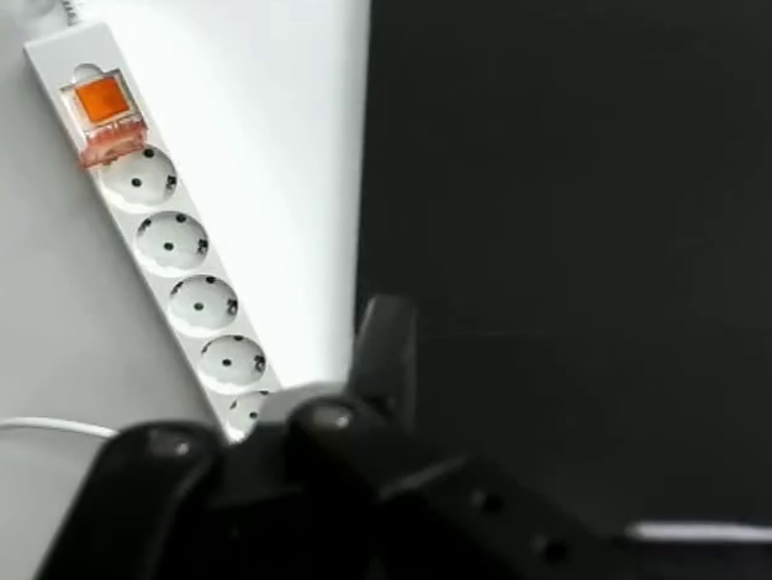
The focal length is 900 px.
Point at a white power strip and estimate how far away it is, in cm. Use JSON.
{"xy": [78, 59], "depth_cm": 46.6}
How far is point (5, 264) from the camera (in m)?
0.53
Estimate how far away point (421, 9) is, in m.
0.53
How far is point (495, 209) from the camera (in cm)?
58.5
